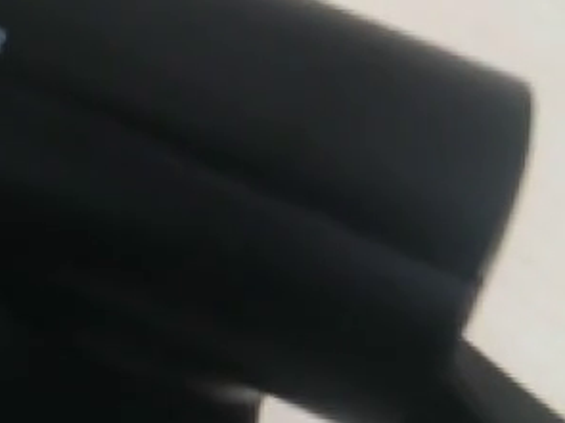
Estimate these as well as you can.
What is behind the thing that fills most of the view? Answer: A pale, plain surface.
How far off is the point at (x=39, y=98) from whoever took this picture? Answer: 8.8 cm.
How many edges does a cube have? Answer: Twelve edges.
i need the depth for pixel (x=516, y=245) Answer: 18.7 cm.
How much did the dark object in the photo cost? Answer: The photo doesn't show its price, so I can't tell.
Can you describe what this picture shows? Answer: A blurry close-up of a large, smooth dark object fills most of the view, with a pale, plain surface behind it.
